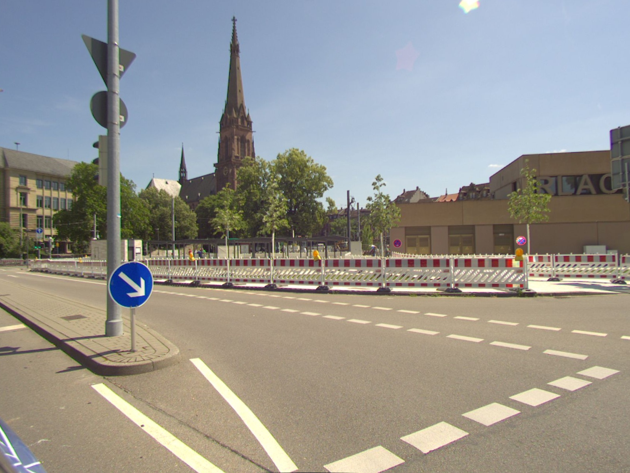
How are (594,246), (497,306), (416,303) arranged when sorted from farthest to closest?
1. (594,246)
2. (416,303)
3. (497,306)

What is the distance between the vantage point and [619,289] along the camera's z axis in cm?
1316

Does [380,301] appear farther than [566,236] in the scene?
No

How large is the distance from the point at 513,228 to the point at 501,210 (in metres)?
1.44

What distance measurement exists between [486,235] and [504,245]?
1.49m

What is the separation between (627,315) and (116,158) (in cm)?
999

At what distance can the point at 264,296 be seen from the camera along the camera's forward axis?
12401 mm

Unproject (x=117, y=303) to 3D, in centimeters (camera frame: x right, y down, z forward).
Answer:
(-536, 176, 1060)

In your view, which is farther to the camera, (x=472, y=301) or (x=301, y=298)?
(x=301, y=298)

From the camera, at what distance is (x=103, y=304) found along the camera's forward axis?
1053 cm

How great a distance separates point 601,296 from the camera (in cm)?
1174

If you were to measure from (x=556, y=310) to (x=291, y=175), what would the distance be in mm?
65292

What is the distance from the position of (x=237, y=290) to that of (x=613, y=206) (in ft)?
84.2

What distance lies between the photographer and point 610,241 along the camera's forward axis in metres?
26.2

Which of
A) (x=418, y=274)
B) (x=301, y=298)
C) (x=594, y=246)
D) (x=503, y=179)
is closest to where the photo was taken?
(x=301, y=298)

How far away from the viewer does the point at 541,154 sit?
1062 inches

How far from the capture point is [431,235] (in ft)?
92.4

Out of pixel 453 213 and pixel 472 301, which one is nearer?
pixel 472 301

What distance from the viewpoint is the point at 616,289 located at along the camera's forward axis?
43.9 ft

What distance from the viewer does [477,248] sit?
90.6 ft

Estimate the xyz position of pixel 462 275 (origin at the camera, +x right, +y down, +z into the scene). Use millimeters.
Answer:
(6230, 1583, 16604)

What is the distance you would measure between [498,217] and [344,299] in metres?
20.0

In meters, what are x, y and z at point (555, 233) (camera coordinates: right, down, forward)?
(16.28, -0.20, 26.70)
